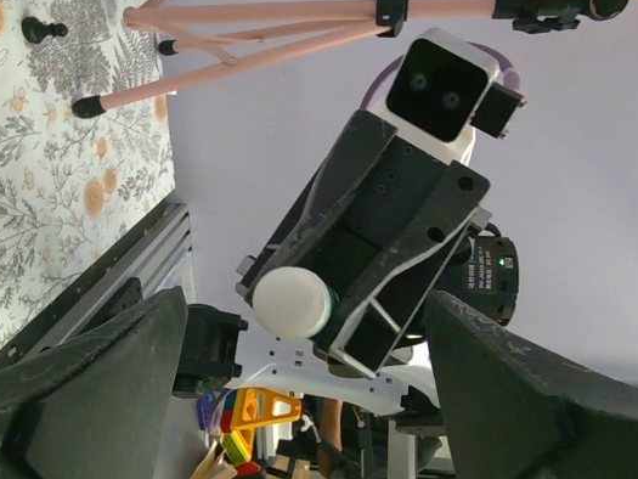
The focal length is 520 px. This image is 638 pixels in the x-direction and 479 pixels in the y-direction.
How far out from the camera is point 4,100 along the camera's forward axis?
393 millimetres

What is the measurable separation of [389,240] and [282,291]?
0.367 ft

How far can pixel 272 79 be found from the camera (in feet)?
2.426

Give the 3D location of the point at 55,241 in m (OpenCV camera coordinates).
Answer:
(-0.241, 0.002, 0.470)

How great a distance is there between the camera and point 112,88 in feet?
1.860

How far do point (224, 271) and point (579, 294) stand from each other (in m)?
0.571

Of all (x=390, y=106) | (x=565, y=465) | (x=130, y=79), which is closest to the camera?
(x=565, y=465)

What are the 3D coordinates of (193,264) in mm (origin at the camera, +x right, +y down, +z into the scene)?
(-210, 41, 870)

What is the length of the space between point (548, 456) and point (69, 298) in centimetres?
51.1

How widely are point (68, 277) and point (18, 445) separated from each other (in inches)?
18.67

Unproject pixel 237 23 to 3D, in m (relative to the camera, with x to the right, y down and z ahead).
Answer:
(-0.085, -0.225, 0.538)

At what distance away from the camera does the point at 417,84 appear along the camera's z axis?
0.838ft

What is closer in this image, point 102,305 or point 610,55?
point 102,305

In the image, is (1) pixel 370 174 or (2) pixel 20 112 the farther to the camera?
(2) pixel 20 112

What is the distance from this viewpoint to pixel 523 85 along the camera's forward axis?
715mm

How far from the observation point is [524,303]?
843 millimetres

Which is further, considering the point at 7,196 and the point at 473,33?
the point at 473,33

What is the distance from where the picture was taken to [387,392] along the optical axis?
0.558 meters

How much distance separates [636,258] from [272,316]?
0.827 m

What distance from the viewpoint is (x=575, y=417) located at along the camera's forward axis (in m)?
0.067

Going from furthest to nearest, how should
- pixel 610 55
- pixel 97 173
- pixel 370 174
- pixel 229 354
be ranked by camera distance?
1. pixel 610 55
2. pixel 97 173
3. pixel 229 354
4. pixel 370 174

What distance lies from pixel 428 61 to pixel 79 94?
38.5 centimetres

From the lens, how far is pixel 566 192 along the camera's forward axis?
76.9cm
